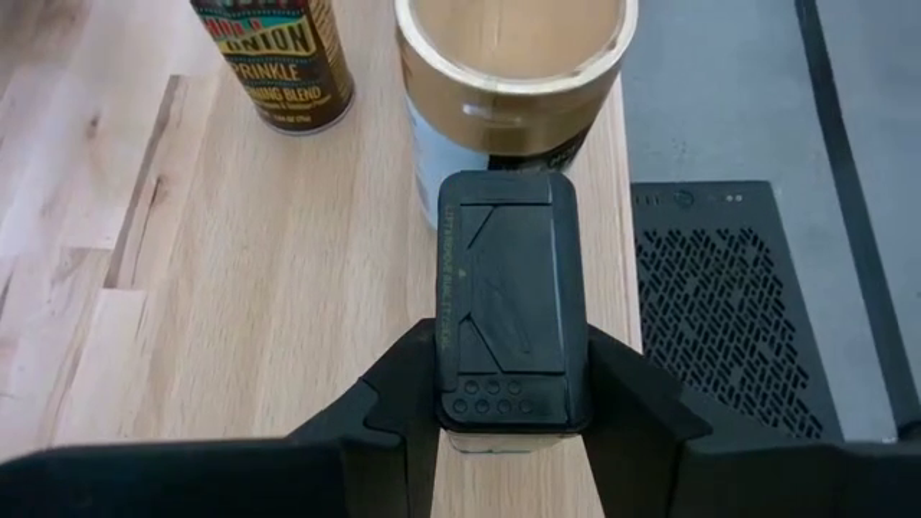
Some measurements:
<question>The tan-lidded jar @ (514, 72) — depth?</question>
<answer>about 10 cm</answer>
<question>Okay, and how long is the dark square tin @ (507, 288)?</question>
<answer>about 5 cm</answer>
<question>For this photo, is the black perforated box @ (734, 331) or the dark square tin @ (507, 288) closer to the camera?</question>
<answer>the dark square tin</answer>
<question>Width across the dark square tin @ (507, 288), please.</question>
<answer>about 3 cm</answer>
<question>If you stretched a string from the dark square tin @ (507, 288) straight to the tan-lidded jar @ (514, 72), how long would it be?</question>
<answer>about 5 cm</answer>
